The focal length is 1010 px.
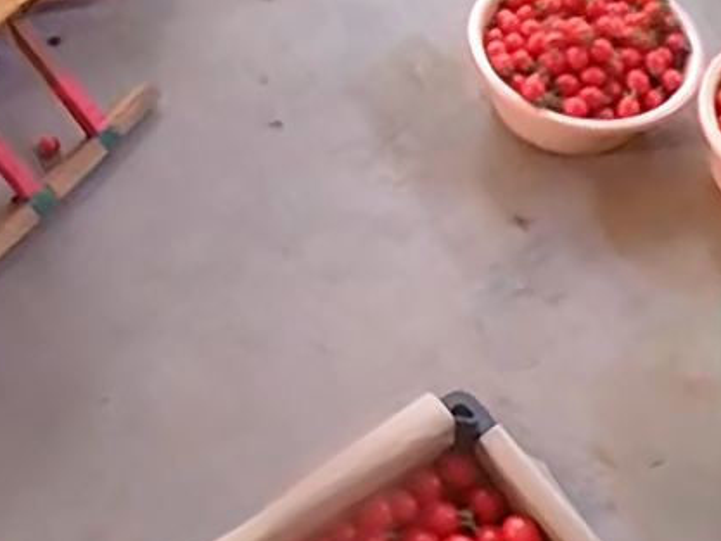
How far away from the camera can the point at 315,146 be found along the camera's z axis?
118.5 cm

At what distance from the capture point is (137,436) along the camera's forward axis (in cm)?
101.6

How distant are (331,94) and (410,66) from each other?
0.111 meters

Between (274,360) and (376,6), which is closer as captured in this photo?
(274,360)

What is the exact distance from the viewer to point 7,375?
103.3 cm

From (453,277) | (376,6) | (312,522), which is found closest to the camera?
(312,522)

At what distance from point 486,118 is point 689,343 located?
1.151ft

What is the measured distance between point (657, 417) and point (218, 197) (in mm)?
518

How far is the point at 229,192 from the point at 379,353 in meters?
0.254

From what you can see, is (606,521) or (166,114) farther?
(166,114)

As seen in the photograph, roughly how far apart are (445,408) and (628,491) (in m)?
0.368

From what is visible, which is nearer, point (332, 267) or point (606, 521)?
point (606, 521)

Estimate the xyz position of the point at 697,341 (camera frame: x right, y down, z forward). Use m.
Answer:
(0.342, 0.071, 1.057)

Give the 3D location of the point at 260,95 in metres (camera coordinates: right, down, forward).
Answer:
(-0.122, -0.213, 1.217)

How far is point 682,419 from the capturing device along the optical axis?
1017 millimetres

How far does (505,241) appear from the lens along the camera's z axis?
112.4 cm

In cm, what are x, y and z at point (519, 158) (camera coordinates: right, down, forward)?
(18.4, -13.1, 118.5)

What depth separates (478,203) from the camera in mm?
1152

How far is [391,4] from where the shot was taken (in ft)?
4.348

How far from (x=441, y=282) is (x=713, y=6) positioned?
0.620 meters

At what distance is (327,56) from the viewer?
4.149 feet

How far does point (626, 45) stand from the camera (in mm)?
1137

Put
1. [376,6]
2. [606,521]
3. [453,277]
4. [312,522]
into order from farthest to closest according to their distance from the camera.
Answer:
1. [376,6]
2. [453,277]
3. [606,521]
4. [312,522]
